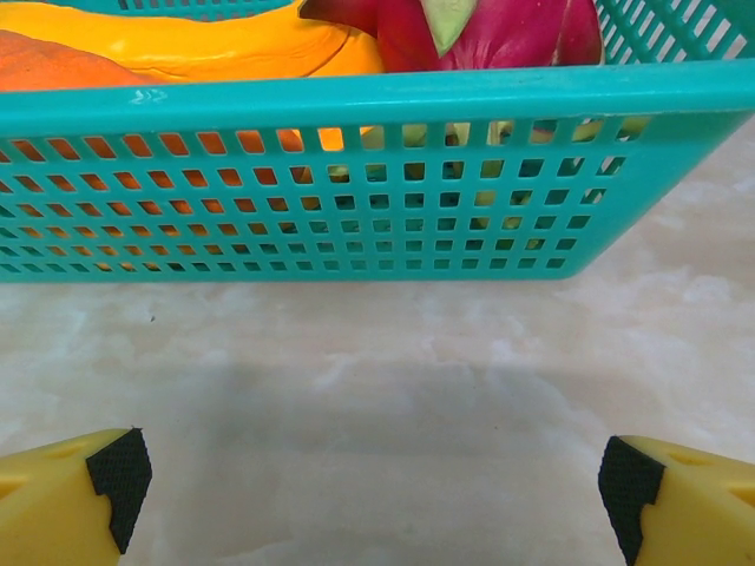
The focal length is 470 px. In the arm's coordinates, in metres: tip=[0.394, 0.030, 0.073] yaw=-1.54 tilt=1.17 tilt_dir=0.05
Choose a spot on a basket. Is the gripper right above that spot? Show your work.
Basket: at (103, 203)
Going straight down, the gripper lands at: (380, 531)
Error right in the picture ≈ -0.087 m
Error up in the picture ≈ 0.081 m
Picture right, in the arm's axes = (cos(yaw), sin(yaw)) = (cos(-1.54), sin(-1.54)) = (0.031, -1.000)
Picture up, in the arm's axes = (-sin(yaw), cos(yaw)) = (1.000, 0.031)
Move = error right × picture right + error up × picture up = -0.087 × (0.031, -1.000) + 0.081 × (1.000, 0.031) = (0.078, 0.090) m
Goal = tip + move = (0.394, 0.030) + (0.078, 0.090) = (0.472, 0.120) m
Distance to move = √(0.078² + 0.090²) = 0.119 m
Lined up (within 0.02 m)? 0.119 ≥ 0.02, so no
